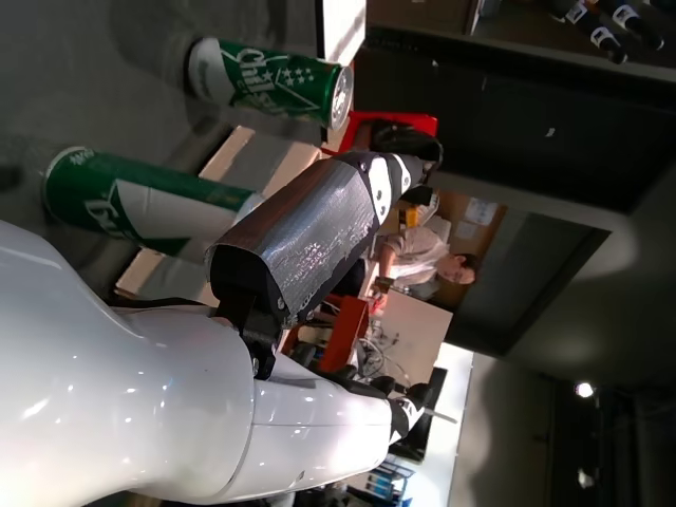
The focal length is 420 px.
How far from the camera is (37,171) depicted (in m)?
0.243

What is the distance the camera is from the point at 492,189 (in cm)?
375.8

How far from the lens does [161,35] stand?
307 millimetres

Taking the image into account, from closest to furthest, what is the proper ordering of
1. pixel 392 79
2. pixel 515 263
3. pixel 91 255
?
pixel 91 255
pixel 392 79
pixel 515 263

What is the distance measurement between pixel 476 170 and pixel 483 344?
2.772 meters

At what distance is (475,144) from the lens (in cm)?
359.0

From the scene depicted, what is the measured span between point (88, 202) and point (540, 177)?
12.839 ft

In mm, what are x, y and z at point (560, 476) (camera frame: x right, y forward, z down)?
(2294, 4293, 2323)

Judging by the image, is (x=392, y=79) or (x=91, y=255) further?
(x=392, y=79)

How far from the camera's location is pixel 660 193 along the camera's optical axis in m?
3.114

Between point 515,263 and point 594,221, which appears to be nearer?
point 594,221

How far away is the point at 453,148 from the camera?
3.696 m

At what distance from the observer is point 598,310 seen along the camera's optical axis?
13.442 ft

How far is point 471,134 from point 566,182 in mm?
918

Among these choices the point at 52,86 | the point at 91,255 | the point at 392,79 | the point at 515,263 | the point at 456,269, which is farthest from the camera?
the point at 515,263

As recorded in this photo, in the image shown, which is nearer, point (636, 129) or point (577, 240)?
point (636, 129)

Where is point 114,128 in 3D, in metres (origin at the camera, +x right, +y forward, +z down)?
(-0.161, 0.290, -0.090)

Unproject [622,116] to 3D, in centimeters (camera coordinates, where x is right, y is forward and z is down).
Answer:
(202.6, 294.9, -100.6)

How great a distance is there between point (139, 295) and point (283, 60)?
220 millimetres

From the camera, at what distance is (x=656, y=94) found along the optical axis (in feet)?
2.465

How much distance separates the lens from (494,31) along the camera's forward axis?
2.856 m

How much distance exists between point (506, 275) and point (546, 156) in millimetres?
1628

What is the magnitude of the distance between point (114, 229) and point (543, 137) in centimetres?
366.2
